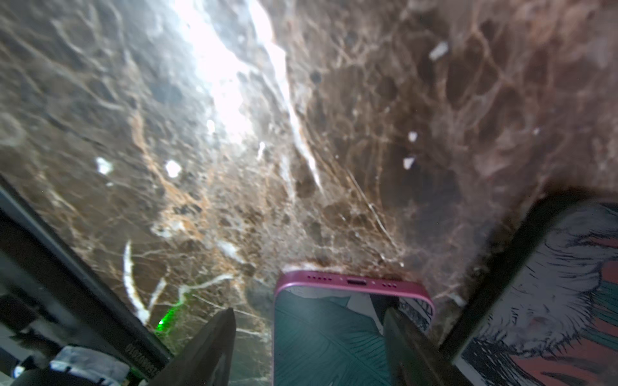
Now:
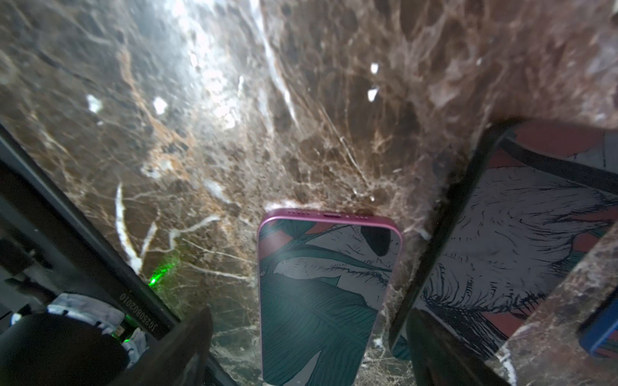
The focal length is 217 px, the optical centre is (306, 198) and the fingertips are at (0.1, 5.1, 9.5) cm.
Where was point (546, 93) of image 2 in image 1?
[615, 165]
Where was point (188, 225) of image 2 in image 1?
[199, 282]
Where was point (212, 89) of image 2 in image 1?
[229, 154]
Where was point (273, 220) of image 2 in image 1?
[292, 286]
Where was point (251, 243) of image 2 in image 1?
[265, 301]
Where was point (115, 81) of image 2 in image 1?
[126, 145]
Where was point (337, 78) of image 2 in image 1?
[369, 146]
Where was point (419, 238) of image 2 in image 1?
[452, 304]
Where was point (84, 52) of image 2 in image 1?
[95, 117]
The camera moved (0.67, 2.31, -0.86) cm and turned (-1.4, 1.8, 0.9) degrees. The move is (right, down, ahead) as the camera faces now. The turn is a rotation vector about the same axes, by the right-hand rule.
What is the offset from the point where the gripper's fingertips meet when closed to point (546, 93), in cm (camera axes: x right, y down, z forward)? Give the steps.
Same point in image 1: (615, 165)
Lens distortion: small
Without the rotation = (615, 165) rotated by (1.4, -1.8, -0.9) degrees = (596, 156)
Parallax in y = 156 − 93 = 63 px
Pixels from centre = 156 − 198 = -42 px
Depth = (focal length × move down − pixels from centre × move ahead) ÷ parallax = (217 × 2.31 − (-42) × (-0.86)) ÷ 63 = (501.27 − 36.12) ÷ 63 = 465.15 ÷ 63 = 7.4 cm
Right of the camera ≈ 8.2 cm
Down from the camera ≈ -3.3 cm
Offset = (right, down, depth) − fingertips = (8.2, -3.3, 7.4) − (0.1, 5.1, 9.5) = (8.1, -8.4, -2.1) cm
If I closed now, would that point be between the fingertips? no
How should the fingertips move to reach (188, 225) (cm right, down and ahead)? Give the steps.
Same point in image 1: (199, 282)
Lens distortion: small
Without the rotation = (199, 282) rotated by (1.4, -1.8, -0.9) degrees = (193, 279)
Parallax in y = 279 − 225 = 54 px
Pixels from centre = 279 − 198 = 81 px
Depth = (focal length × move down − pixels from centre × move ahead) ÷ parallax = (217 × 2.31 − 81 × (-0.86)) ÷ 54 = (501.27 − (-69.66)) ÷ 54 = 570.93 ÷ 54 = 10.6 cm
Right of the camera = (x − centre x) × depth ÷ focal length = (188 − 306) × 10.6 ÷ 217 = -5.8 cm
Down from the camera = (y − centre y) × depth ÷ focal length = (225 − 198) × 10.6 ÷ 217 = 1.3 cm
Offset = (right, down, depth) − fingertips = (-5.8, 1.3, 10.6) − (0.1, 5.1, 9.5) = (-5.9, -3.8, 1.1) cm
If I closed now, would that point be between the fingertips? no
